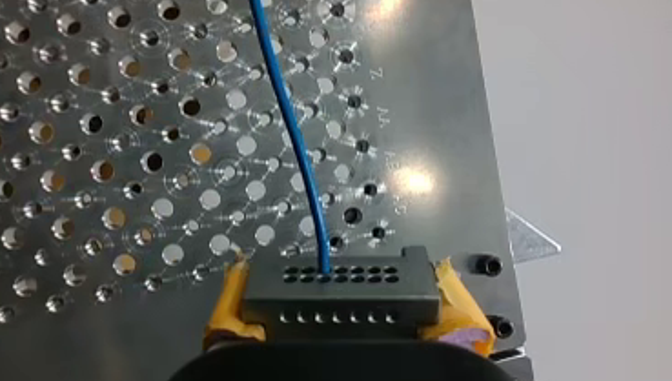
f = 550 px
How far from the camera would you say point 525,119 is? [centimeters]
28.0 centimeters
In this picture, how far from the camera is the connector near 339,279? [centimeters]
12.7 centimeters
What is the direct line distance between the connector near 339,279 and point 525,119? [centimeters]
18.9 centimeters
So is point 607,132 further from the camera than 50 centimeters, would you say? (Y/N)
N
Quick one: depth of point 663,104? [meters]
0.294 meters
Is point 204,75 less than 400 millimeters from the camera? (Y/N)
Y
